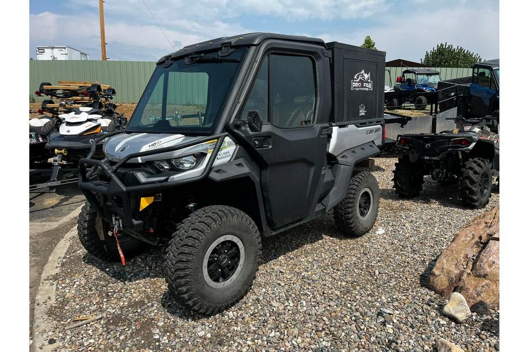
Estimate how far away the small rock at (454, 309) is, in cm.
325.4
